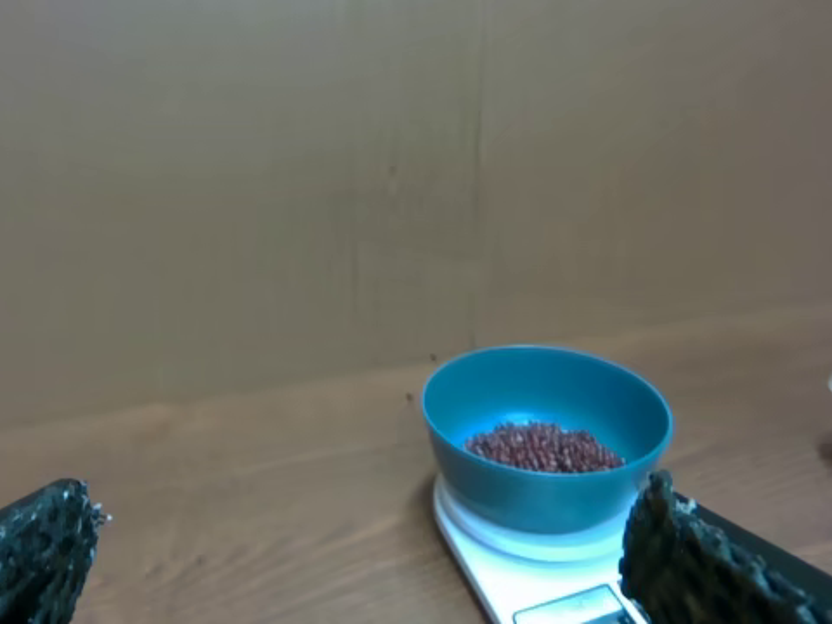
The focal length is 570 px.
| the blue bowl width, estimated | 0.153 meters. |
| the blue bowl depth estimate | 0.472 meters. |
